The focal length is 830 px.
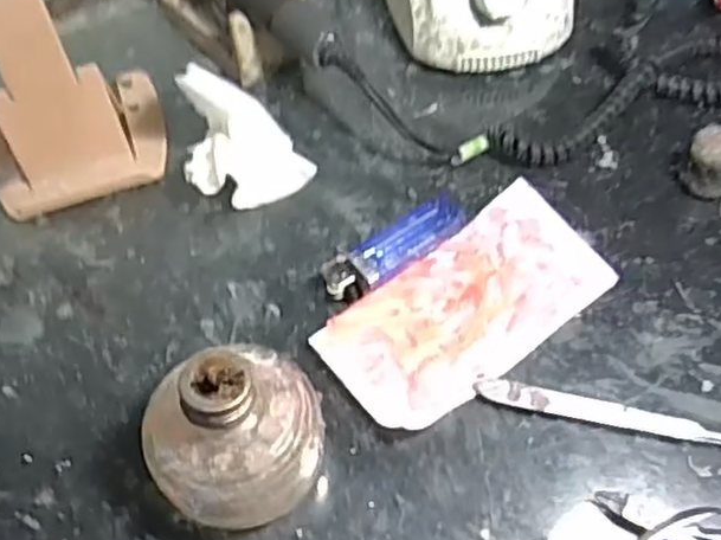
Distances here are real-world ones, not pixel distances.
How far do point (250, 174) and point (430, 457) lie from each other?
178 mm

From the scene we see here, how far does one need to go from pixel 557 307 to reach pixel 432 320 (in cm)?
6.2

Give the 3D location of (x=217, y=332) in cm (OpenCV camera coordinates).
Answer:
(-7.2, 3.1, 41.8)

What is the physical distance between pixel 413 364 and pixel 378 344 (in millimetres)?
20

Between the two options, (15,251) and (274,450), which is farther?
(15,251)

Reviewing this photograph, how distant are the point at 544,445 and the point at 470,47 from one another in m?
0.232

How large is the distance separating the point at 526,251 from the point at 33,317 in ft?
0.836

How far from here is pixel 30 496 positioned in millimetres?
381

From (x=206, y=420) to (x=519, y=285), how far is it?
0.583ft

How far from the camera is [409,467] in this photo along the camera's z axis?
1.239 feet

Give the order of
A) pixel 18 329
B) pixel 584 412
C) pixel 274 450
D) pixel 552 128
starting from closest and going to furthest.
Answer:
pixel 274 450, pixel 584 412, pixel 18 329, pixel 552 128

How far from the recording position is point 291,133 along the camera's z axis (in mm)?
485

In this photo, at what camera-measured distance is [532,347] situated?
1.321 ft

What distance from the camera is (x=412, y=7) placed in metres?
0.478

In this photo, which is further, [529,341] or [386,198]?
[386,198]

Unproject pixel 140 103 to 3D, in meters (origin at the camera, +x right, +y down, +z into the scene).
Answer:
(-0.131, -0.099, 0.497)

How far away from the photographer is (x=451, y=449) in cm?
38.1

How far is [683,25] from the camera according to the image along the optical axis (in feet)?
1.674

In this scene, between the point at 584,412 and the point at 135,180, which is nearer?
the point at 584,412

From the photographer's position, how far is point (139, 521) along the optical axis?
37.2cm

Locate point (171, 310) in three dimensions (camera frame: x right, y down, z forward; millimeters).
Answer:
(-97, 21, 426)

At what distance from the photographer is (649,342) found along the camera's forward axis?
1.319ft

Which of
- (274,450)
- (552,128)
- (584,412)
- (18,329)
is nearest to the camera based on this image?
(274,450)
